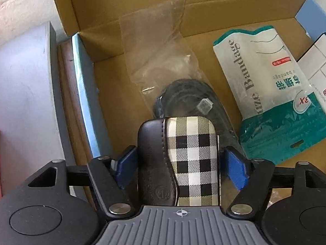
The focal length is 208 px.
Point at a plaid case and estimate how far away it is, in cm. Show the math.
Pixel: (184, 161)
Endpoints: (171, 163), (217, 158)
Apparent span = √((217 − 171)² + (163 − 158)²) = 46 px
Actual span ≈ 3.2 cm
Depth = focal length × actual span / apparent span = 208 × 3.2 / 46 = 14.5 cm
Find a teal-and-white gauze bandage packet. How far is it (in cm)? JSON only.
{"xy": [272, 97], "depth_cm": 18.6}
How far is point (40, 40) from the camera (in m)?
0.191
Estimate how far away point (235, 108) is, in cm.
20.2
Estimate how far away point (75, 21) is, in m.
0.157
